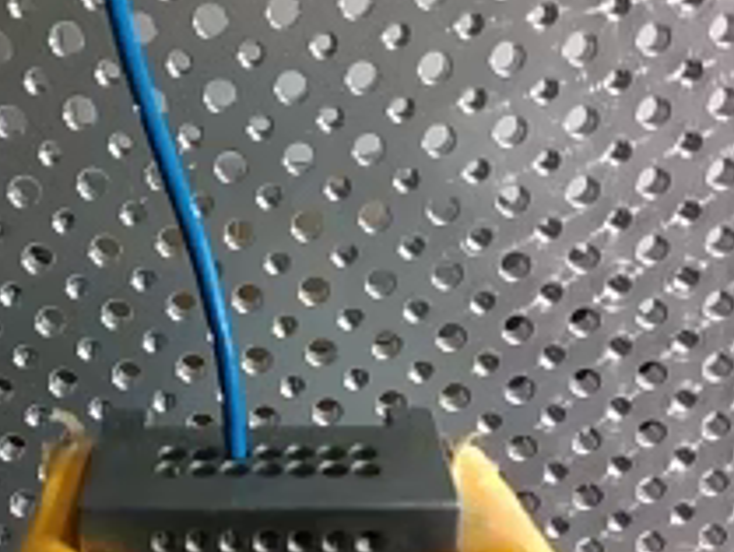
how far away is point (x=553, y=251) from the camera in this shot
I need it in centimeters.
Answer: About 32 centimeters.
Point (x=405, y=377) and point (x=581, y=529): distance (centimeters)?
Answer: About 8 centimeters.
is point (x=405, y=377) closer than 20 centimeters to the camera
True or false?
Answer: False.
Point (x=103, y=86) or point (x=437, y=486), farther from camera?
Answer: Point (x=103, y=86).
